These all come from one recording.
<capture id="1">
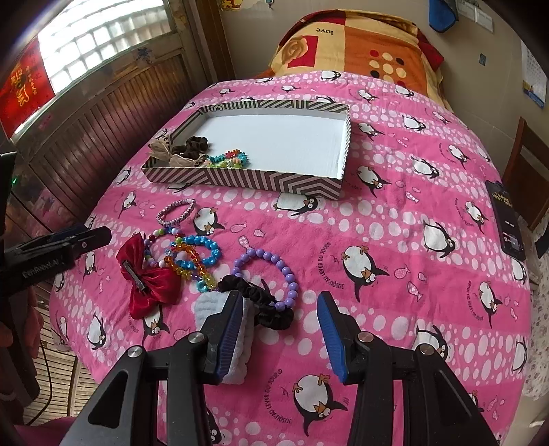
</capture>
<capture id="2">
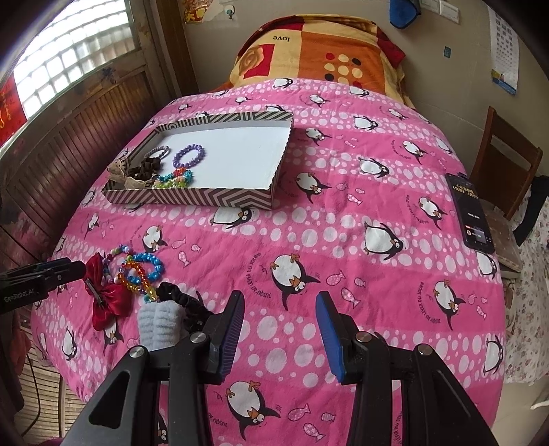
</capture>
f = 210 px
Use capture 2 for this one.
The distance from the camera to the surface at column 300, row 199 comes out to 27.5 centimetres.
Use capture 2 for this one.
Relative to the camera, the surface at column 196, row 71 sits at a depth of 65.8 centimetres.
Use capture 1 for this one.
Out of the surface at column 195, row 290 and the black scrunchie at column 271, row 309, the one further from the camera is the surface at column 195, row 290.
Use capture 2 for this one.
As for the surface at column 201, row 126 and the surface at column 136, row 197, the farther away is the surface at column 201, row 126.
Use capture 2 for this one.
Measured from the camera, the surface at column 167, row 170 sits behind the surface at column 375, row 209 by 8.1 centimetres.
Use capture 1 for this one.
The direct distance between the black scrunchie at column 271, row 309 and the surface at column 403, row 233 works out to 17.7 centimetres.
